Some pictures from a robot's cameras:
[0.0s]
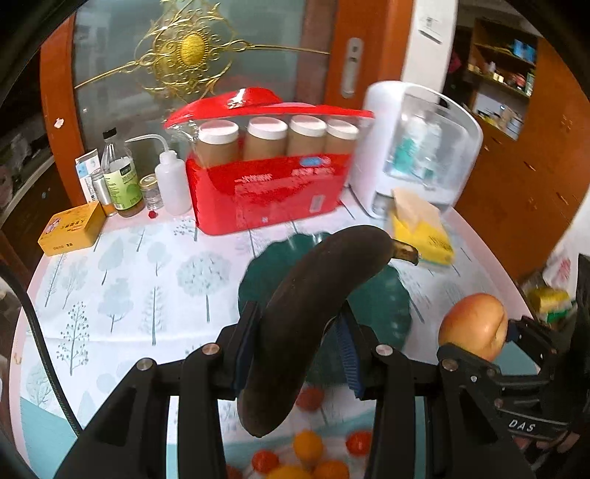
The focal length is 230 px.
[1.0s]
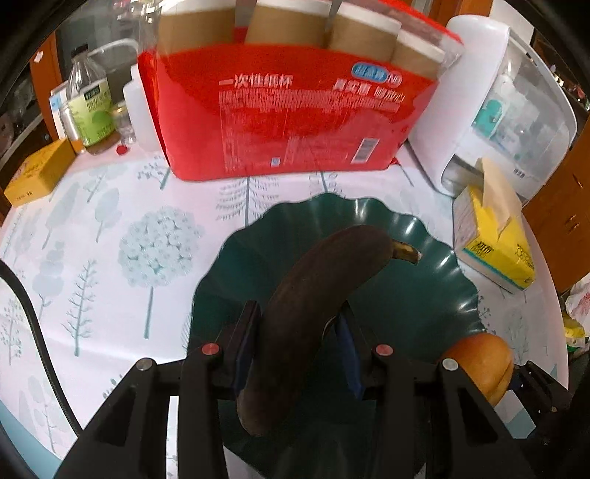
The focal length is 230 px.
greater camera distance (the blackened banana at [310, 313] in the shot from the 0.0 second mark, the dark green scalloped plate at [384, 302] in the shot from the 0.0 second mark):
the dark green scalloped plate
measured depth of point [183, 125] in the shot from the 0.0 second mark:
9.2 inches
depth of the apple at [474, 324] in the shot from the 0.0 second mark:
4.6 inches
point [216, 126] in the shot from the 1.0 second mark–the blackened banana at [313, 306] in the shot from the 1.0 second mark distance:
6.4 inches
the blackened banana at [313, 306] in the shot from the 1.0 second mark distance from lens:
4.0 inches
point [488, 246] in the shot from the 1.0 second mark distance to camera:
7.1 inches
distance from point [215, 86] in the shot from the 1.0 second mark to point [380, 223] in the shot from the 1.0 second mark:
7.3 inches
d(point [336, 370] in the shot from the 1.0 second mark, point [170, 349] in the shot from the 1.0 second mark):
4.8 inches
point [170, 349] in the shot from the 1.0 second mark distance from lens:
5.5 inches
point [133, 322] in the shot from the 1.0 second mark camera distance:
5.6 inches
